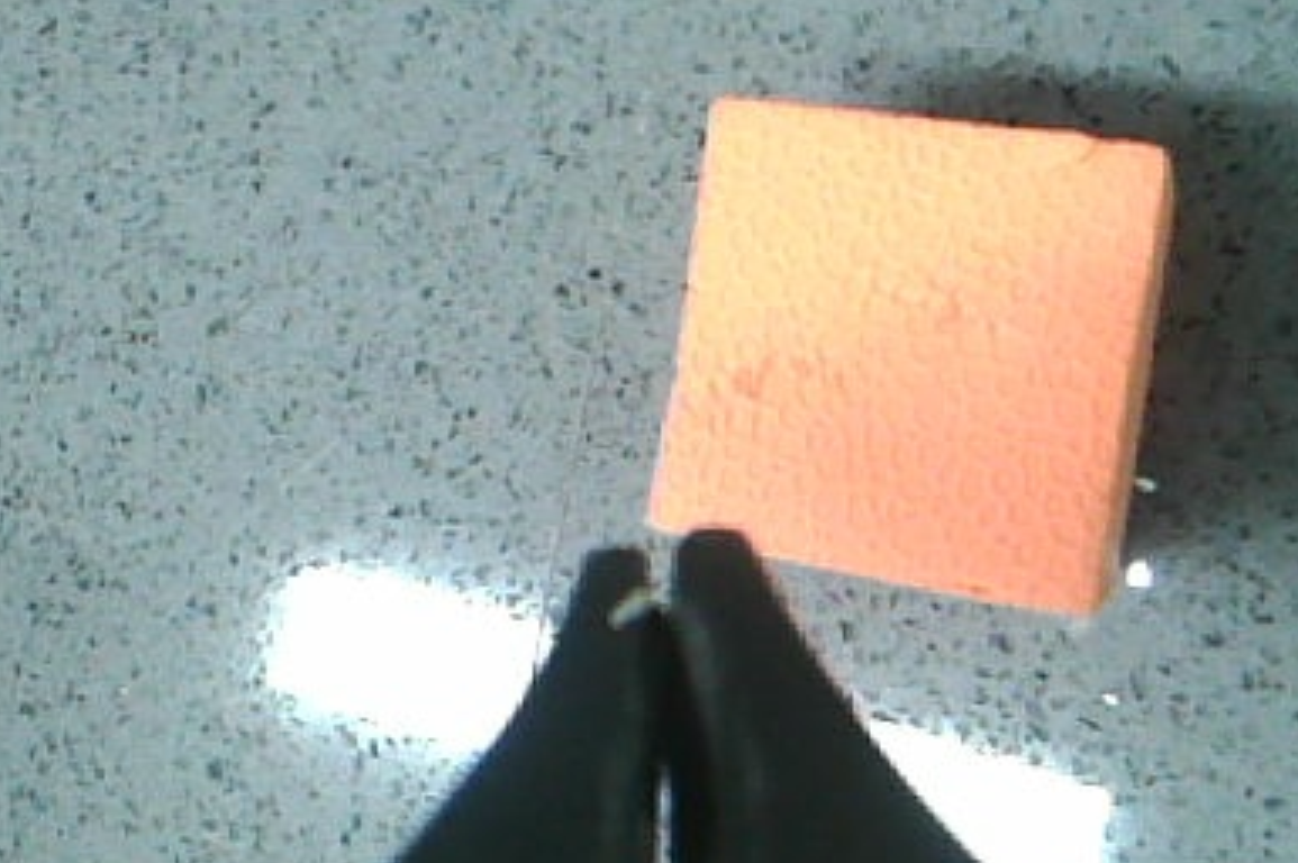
Q1. Determine whether the orange cube at (x=922, y=294) must move left or right to become horizontally centred in the image.
A1. left

Q2. Quick one: the orange cube at (x=922, y=294) wider than 3.8 centimeters?
A2. yep

